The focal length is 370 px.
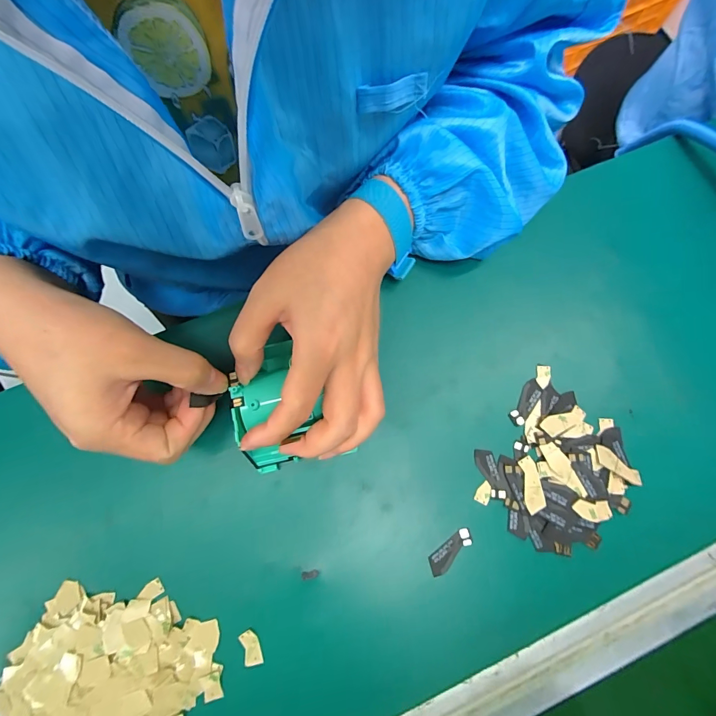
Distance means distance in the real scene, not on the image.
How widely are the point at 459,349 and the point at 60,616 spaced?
1.062 feet

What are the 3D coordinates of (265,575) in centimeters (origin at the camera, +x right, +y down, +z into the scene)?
(-6.2, 14.6, 24.8)

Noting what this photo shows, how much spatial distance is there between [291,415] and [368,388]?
0.050m

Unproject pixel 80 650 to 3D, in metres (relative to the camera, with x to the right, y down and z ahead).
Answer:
(-0.170, 0.180, 0.227)

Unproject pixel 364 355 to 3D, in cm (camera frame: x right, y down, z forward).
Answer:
(0.4, -0.2, 22.8)

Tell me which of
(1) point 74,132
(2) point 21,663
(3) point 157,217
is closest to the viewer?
(1) point 74,132

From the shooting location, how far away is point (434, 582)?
0.250 m

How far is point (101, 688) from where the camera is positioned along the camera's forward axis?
223mm

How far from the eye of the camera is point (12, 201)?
17.9cm

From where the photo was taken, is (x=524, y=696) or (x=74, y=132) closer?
(x=74, y=132)

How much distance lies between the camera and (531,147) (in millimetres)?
261

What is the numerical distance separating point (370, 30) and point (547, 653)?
0.377 metres

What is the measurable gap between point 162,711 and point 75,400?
0.656 ft

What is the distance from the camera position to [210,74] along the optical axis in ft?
0.602

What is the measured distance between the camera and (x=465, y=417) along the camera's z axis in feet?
0.885

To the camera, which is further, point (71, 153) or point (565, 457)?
point (565, 457)

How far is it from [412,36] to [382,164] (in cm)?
6.9

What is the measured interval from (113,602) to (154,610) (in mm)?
27

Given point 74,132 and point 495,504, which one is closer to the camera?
point 74,132

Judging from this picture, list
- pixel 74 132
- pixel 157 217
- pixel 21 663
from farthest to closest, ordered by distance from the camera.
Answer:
pixel 21 663 → pixel 157 217 → pixel 74 132

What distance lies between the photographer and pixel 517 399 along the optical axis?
280mm

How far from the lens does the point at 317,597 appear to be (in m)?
0.246

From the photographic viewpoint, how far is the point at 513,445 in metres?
0.270
